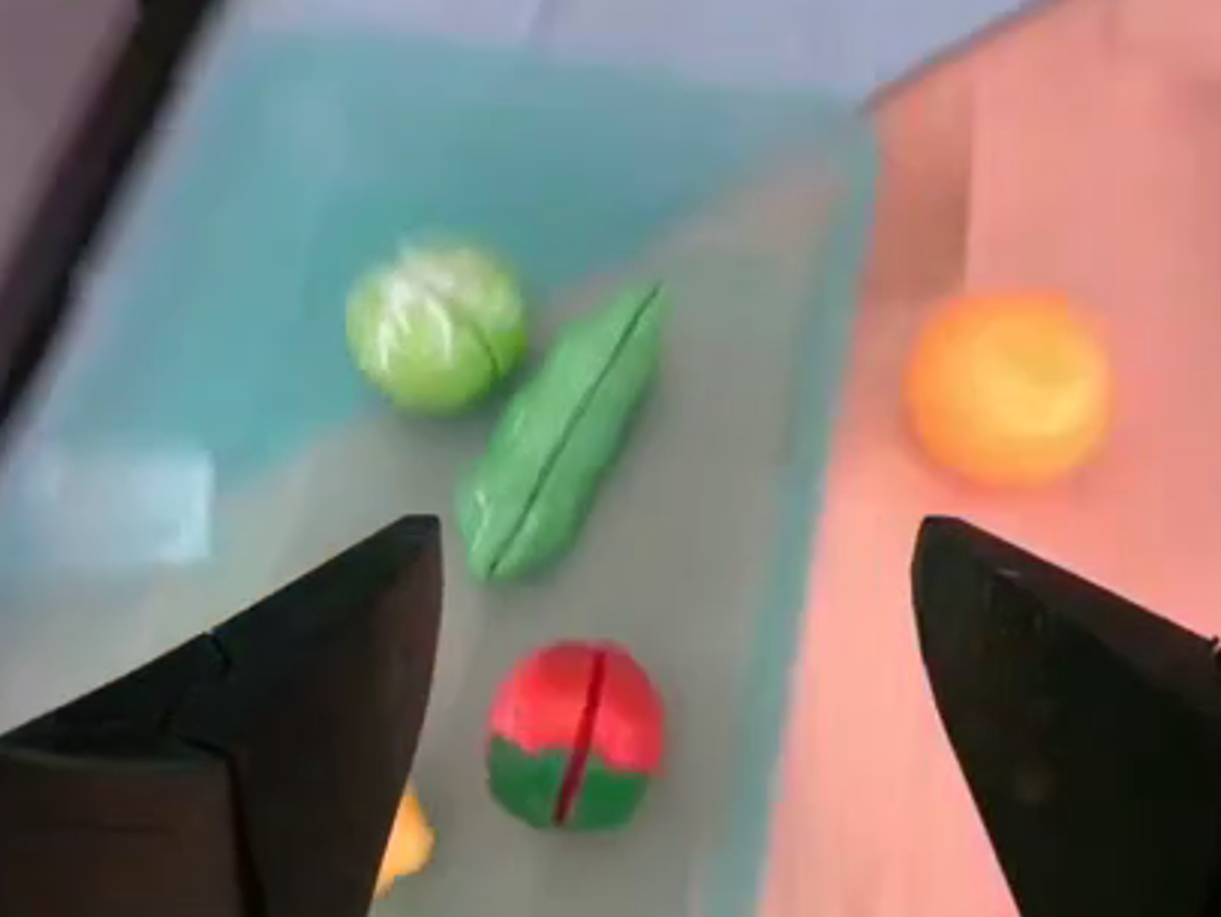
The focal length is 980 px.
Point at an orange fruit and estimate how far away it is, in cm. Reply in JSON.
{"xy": [1011, 380], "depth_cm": 25.2}
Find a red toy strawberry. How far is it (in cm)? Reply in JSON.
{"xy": [575, 723], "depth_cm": 22.5}
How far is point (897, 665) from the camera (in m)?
0.27
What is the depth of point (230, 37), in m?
0.37
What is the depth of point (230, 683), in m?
0.07
